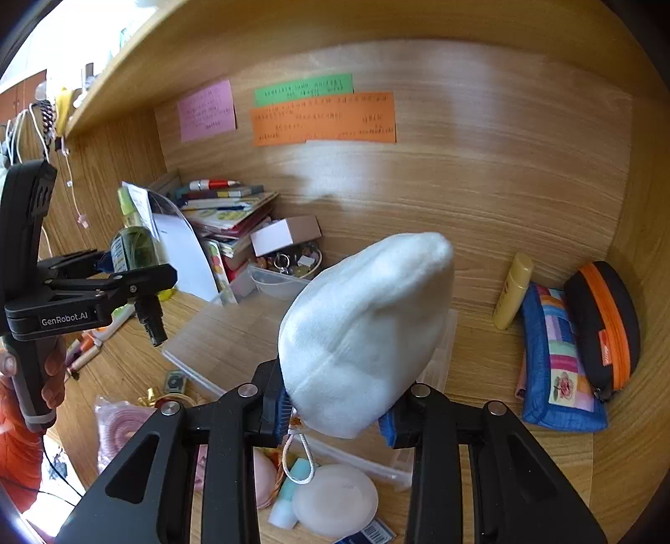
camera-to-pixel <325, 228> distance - 37.8 centimetres
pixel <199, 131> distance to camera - 35.7 centimetres
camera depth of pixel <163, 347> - 22.3 centimetres
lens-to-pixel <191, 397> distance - 25.1 centimetres
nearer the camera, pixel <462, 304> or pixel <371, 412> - pixel <371, 412>
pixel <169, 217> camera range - 31.5 centimetres
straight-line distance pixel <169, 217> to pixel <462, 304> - 44.4 centimetres
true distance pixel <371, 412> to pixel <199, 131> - 47.9 centimetres
